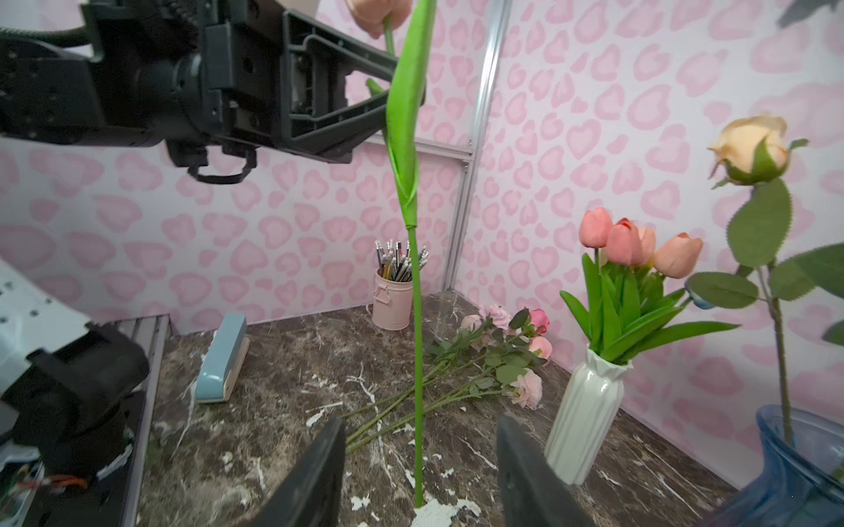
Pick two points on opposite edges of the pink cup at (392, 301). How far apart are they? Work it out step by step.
Physical size ≈ 11.2 cm
Edge pixels: (390, 330), (394, 281)
Apparent size = √((394 - 390)² + (330 - 281)²) = 49 px
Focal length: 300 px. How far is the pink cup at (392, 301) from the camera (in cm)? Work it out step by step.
Distance = focal length · physical size / apparent size = 300 · 11.2 / 49 = 68.6 cm
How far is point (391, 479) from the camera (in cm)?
37.4
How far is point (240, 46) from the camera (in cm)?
14.7
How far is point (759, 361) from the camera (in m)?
0.447
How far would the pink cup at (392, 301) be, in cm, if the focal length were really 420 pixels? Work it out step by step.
Distance = focal length · physical size / apparent size = 420 · 11.2 / 49 = 96.0 cm
